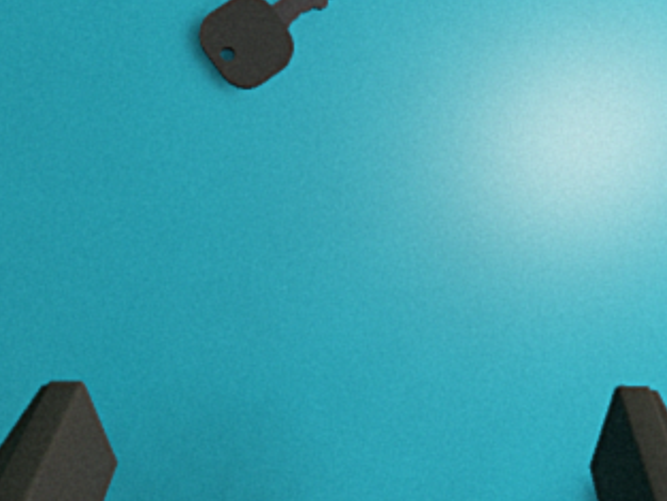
Between point <648, 369> and the key @ <261, 30>, the distance is 16.7 cm.
The distance between the lens and the key @ <261, 30> is 19.7 cm.
The range from the camera to point <633, 126> is 22.3 cm.
Measured from the camera, point <24, 340> is 18.8 cm away.
